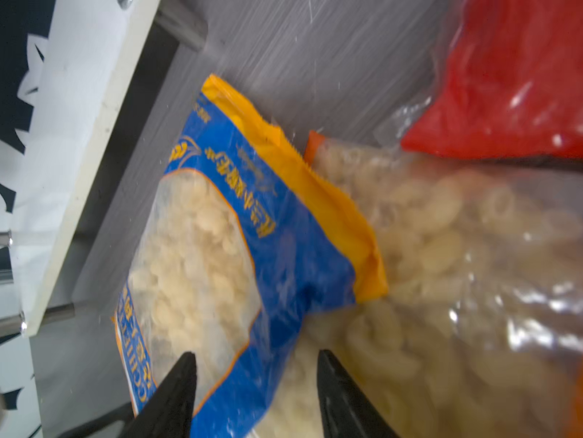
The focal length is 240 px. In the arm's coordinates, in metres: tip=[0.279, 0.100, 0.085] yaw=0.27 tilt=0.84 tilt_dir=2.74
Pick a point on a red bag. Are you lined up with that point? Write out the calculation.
Red bag: at (531, 93)
Spot straight below the gripper: (266, 354)
Error right in the picture ≈ 0.077 m
Error up in the picture ≈ 0.084 m
Picture right, in the arm's axes = (cos(yaw), sin(yaw)) = (cos(0.27), sin(0.27)) = (0.964, 0.267)
Picture up, in the arm's axes = (-sin(yaw), cos(yaw)) = (-0.267, 0.964)
Move = error right × picture right + error up × picture up = 0.077 × (0.964, 0.267) + 0.084 × (-0.267, 0.964) = (0.052, 0.102) m
Target = tip + move = (0.279, 0.100) + (0.052, 0.102) = (0.331, 0.202) m
Length of the move = √(0.052² + 0.102²) = 0.114 m
Lined up (within 0.02 m)? 0.114 ≥ 0.02, so no
